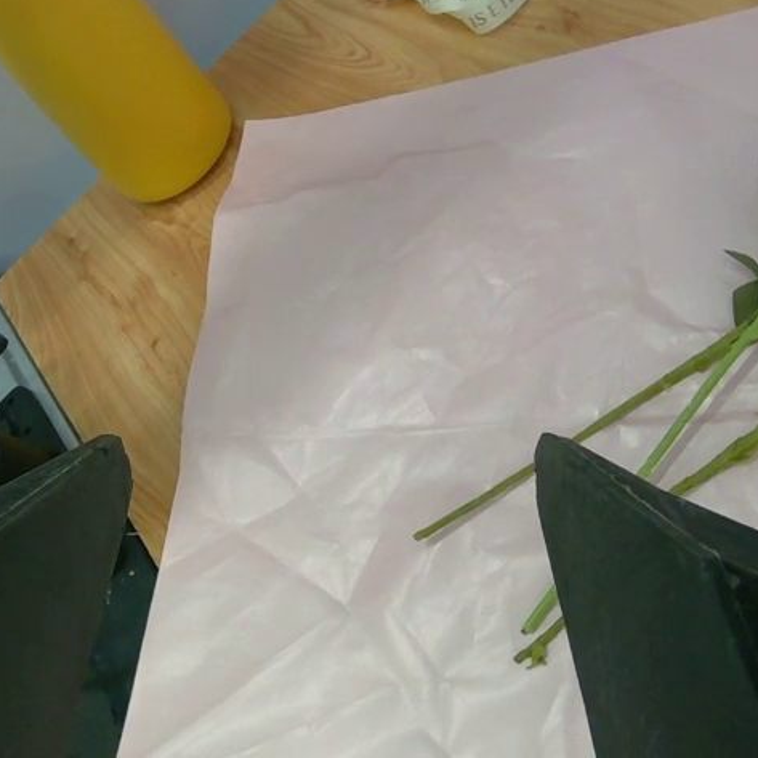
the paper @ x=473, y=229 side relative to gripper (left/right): right
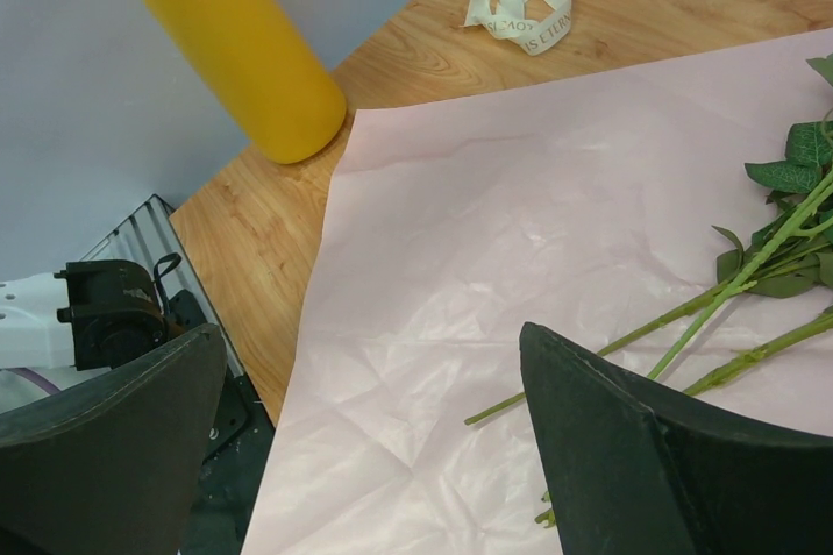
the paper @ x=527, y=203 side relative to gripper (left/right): right
